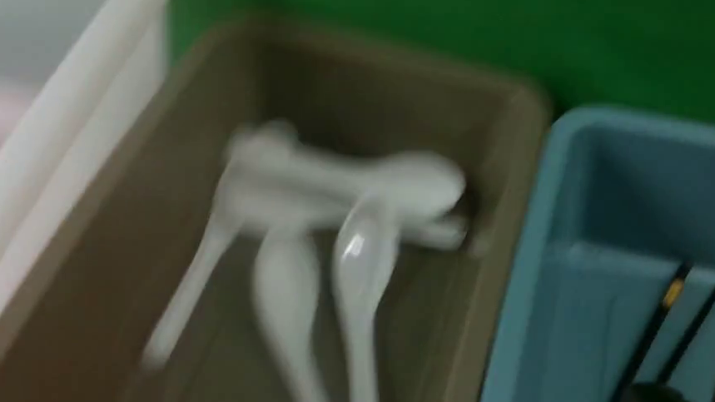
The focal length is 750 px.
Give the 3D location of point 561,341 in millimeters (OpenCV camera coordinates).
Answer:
(121, 84, 438)

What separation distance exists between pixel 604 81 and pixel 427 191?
126 millimetres

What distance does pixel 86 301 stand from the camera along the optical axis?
1.312ft

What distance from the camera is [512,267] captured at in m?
0.357

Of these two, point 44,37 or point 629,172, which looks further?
point 44,37

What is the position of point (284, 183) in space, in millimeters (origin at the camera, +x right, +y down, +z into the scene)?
(-46, -11, 485)

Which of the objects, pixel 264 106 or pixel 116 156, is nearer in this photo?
pixel 116 156

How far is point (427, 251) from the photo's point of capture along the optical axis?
48.2cm

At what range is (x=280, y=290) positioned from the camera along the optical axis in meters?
0.454

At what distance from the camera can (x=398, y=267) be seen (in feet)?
1.564

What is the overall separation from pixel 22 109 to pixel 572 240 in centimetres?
38.0

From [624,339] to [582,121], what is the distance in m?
0.133

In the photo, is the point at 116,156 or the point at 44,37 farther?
the point at 44,37

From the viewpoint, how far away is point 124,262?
0.425m

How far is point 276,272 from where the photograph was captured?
0.458 m

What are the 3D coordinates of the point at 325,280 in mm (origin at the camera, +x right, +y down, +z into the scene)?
(-20, 50, 470)

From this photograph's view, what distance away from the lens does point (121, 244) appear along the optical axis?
0.420m

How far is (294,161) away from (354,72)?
0.067m

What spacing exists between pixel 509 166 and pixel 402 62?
0.104m

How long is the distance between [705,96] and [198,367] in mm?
327

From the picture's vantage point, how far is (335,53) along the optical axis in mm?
481
